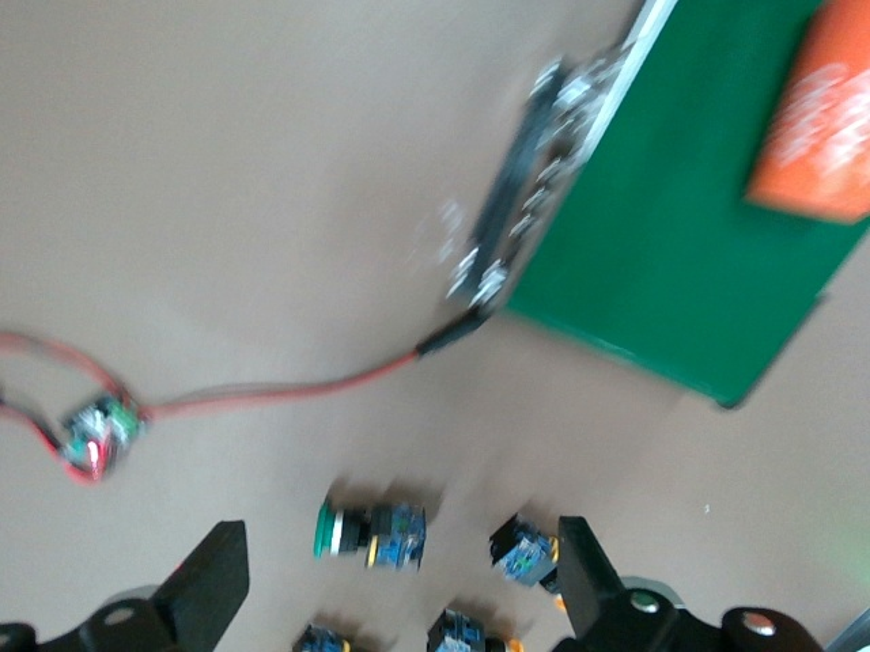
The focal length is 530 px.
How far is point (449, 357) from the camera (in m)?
0.351
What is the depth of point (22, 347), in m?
0.330
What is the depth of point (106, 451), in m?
0.353
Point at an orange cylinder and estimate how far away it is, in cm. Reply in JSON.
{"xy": [810, 173], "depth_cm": 22.3}
